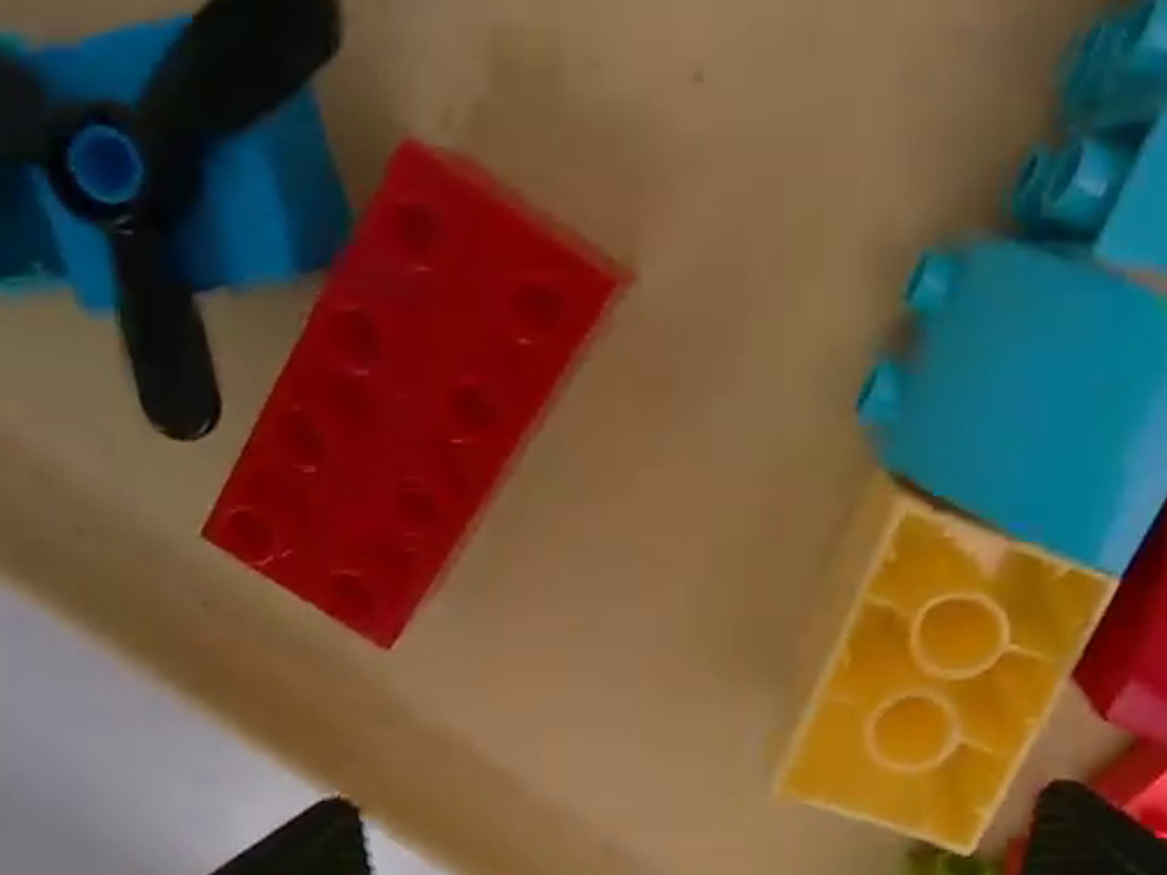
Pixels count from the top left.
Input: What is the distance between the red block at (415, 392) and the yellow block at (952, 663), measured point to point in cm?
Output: roughly 8.5 centimetres
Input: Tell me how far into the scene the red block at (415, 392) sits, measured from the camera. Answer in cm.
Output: roughly 12.3 centimetres
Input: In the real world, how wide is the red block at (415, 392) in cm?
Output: roughly 3.2 centimetres
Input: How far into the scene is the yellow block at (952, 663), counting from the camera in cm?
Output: roughly 13.0 centimetres
